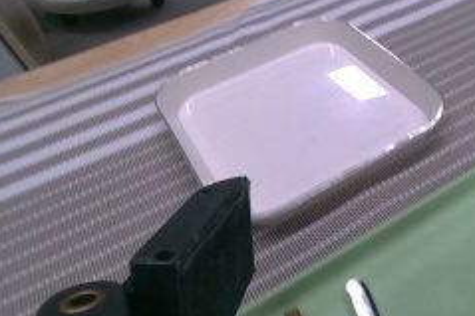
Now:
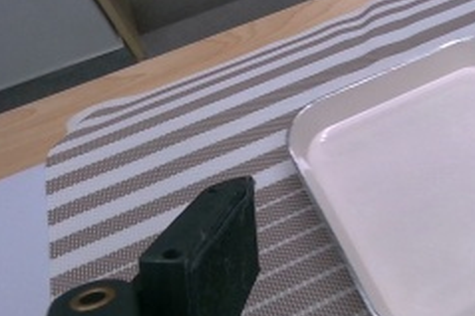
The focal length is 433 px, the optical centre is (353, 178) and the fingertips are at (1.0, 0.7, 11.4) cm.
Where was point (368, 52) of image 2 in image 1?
[235, 40]
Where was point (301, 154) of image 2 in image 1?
[172, 115]
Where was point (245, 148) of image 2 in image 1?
[126, 115]
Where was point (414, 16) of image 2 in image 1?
[276, 13]
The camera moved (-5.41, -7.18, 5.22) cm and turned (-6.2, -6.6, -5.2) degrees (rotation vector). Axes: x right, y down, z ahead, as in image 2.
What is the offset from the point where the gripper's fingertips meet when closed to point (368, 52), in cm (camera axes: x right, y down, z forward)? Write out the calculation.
Match in image 1: (235, 40)
Lens distortion: small
With the camera's turn undone = (235, 40) rotated by (6.2, 6.6, 5.2) degrees = (299, -18)
Disparity in y = -18 − 52 = -70 px
Pixels from centre = -18 − 178 = -196 px
Depth = (focal length × move down − pixels from centre × move ahead) ÷ disparity = (433 × (-7.18) − (-196) × 5.22) ÷ (-70) = (-3108.94 − (-1023.12)) ÷ (-70) = -2085.82 ÷ (-70) = 29.8 cm
Right of the camera = (x − centre x) × depth ÷ focal length = (368 − 353) × 29.8 ÷ 433 = 1.0 cm
Down from the camera = (y − centre y) × depth ÷ focal length = (52 − 178) × 29.8 ÷ 433 = -8.7 cm
From the fingertips = (right, down, depth) − fingertips = (1.0, -8.7, 29.8) − (1.0, 0.7, 11.4) = (0.0, -9.4, 18.4) cm
Between the fingers? no
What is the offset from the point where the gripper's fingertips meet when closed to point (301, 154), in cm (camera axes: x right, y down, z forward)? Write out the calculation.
Match in image 1: (172, 115)
Lens distortion: small
With the camera's turn undone = (172, 115) rotated by (6.2, 6.6, 5.2) degrees = (233, 56)
Disparity in y = 56 − 154 = -98 px
Pixels from centre = 56 − 178 = -122 px
Depth = (focal length × move down − pixels from centre × move ahead) ÷ disparity = (433 × (-7.18) − (-122) × 5.22) ÷ (-98) = (-3108.94 − (-636.84)) ÷ (-98) = -2472.1 ÷ (-98) = 25.2 cm
Right of the camera = (x − centre x) × depth ÷ focal length = (301 − 353) × 25.2 ÷ 433 = -3.0 cm
Down from the camera = (y − centre y) × depth ÷ focal length = (154 − 178) × 25.2 ÷ 433 = -1.4 cm
From the fingertips = (right, down, depth) − fingertips = (-3.0, -1.4, 25.2) − (1.0, 0.7, 11.4) = (-4.0, -2.1, 13.8) cm
Between the fingers? no
